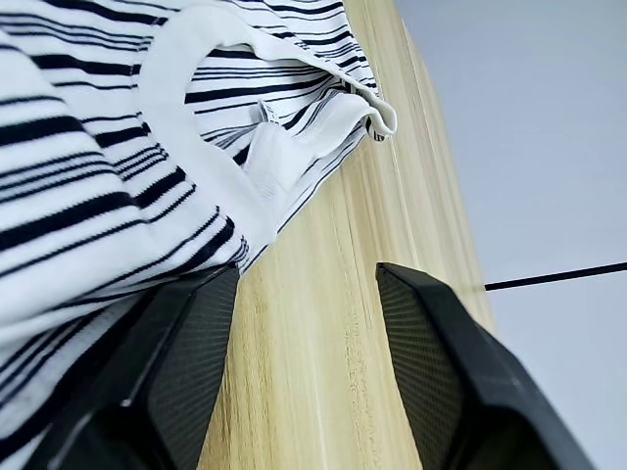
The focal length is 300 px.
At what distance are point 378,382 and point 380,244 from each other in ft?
0.364

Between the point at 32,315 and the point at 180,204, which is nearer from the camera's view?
the point at 32,315

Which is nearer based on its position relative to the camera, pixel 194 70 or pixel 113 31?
pixel 113 31

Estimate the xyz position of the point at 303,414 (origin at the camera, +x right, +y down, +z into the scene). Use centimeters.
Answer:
(-0.5, 7.2, 13.3)

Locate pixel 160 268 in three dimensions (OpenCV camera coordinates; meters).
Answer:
(-0.038, 0.004, 0.074)

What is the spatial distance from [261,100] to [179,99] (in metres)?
0.050

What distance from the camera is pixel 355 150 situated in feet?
0.822

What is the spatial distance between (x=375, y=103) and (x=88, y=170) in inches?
8.07

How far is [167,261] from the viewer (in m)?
0.075

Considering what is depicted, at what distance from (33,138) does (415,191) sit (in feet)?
1.288

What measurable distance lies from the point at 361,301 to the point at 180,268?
14.1 cm

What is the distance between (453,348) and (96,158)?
0.087m

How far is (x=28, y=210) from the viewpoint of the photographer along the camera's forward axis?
0.058 metres

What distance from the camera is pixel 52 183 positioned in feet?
0.199

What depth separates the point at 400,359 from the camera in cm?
8.2

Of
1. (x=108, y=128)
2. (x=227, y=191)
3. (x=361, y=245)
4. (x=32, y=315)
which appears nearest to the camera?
(x=32, y=315)

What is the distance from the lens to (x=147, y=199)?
8.4cm

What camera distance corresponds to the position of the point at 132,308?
0.242 ft

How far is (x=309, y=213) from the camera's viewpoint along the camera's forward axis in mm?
173

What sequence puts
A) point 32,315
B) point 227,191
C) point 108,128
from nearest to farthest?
1. point 32,315
2. point 108,128
3. point 227,191

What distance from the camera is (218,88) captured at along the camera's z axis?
5.32 inches

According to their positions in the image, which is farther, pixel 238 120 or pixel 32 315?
pixel 238 120

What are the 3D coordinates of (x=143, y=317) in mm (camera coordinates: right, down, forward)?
(-36, 14, 63)
